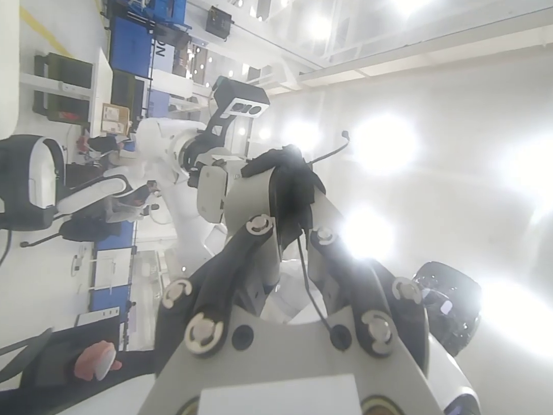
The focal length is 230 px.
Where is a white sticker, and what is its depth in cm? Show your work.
Pixel: (320, 411)
Edge pixels: (198, 410), (360, 410)
Apparent size = 360 - 198 = 162 px
True size ≈ 3.5 cm
Distance = focal length · true size / apparent size = 230 · 3.5 / 162 = 5.0 cm
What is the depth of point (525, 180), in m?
3.71
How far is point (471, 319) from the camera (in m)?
0.53
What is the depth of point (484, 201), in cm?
404.8
